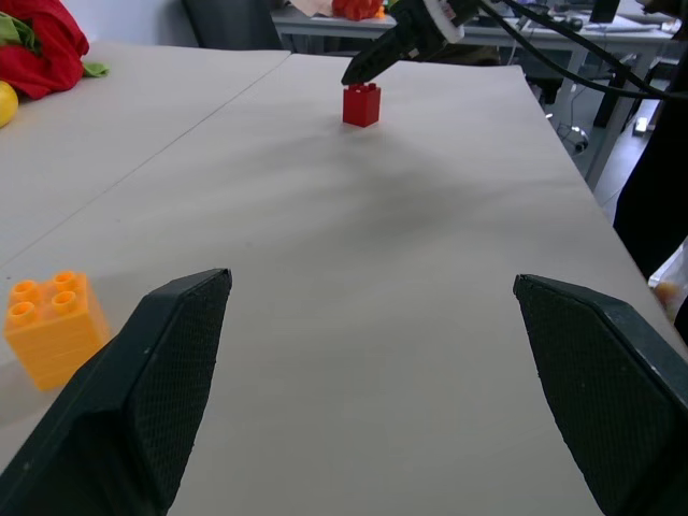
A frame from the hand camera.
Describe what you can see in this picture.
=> Your two dark gripper fingers reach over a pale table with an orange toy block on the left, while another gripper is at a red block farther back, near red cloth and a cluttered desk.
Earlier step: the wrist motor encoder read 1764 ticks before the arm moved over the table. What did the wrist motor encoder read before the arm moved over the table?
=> 1764 ticks
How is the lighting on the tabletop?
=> The tabletop is lit fairly evenly, with only soft, faint shadows.
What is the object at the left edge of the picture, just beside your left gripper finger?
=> It is an orange toy building block with round studs on top.
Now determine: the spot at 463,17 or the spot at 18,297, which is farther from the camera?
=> spot at 463,17
